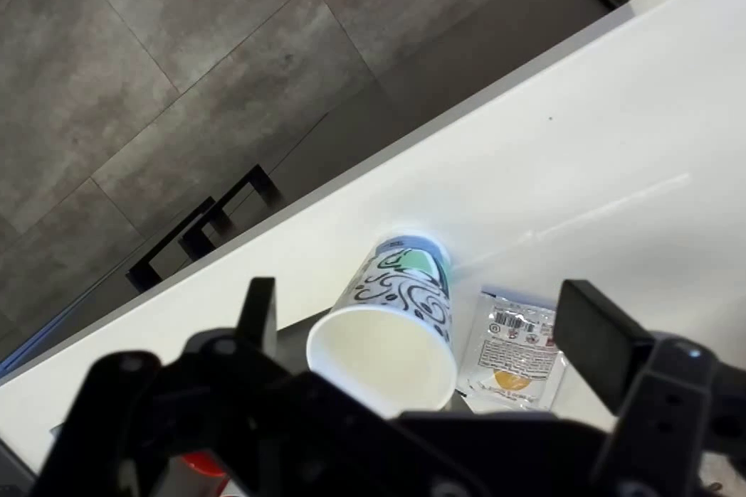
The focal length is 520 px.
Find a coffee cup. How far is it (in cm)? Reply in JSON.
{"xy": [398, 322], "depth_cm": 29.4}
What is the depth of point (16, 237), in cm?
175.9
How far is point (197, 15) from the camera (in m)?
1.211
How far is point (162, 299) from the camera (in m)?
0.493
